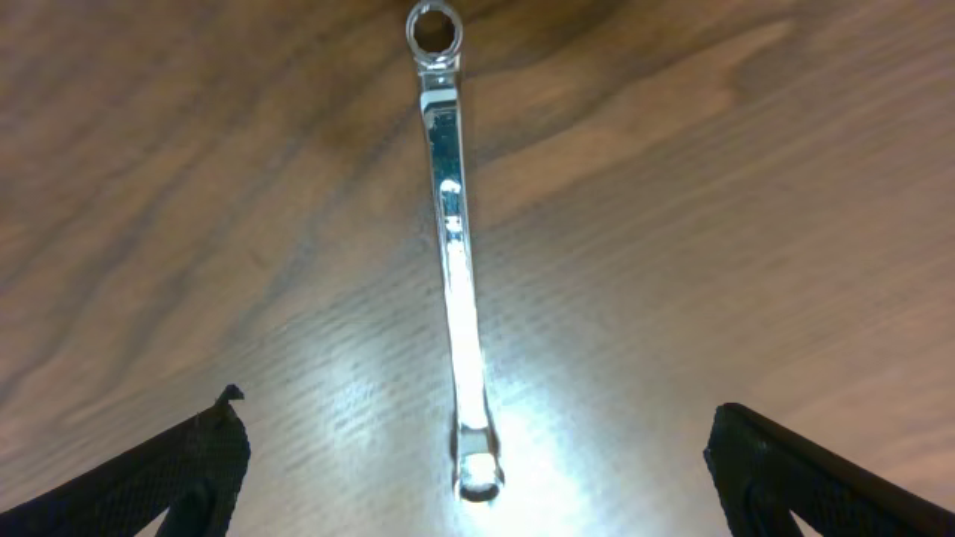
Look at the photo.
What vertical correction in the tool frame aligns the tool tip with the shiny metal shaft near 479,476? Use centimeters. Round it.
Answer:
Shift 8 centimeters down.
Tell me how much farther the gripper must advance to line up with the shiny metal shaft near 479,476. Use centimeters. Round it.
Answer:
Still 6 centimeters.
